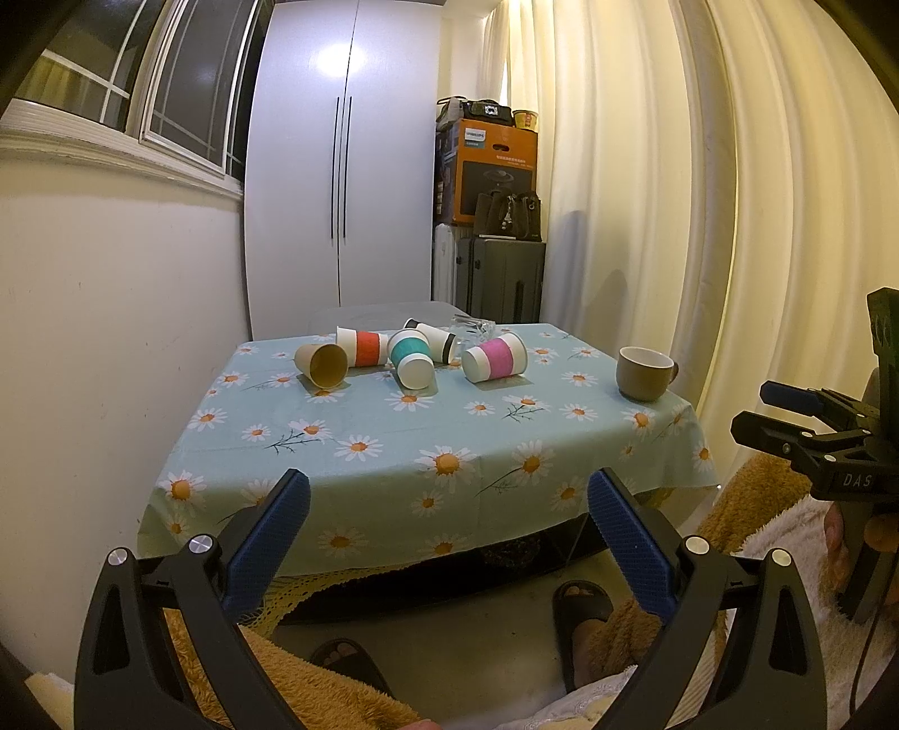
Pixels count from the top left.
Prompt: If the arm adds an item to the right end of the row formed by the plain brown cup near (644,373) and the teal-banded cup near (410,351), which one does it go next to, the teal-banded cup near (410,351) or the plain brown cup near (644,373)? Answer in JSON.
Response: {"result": "the plain brown cup"}

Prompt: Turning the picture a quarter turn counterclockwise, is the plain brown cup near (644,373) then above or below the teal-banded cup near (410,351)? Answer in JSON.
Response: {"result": "above"}

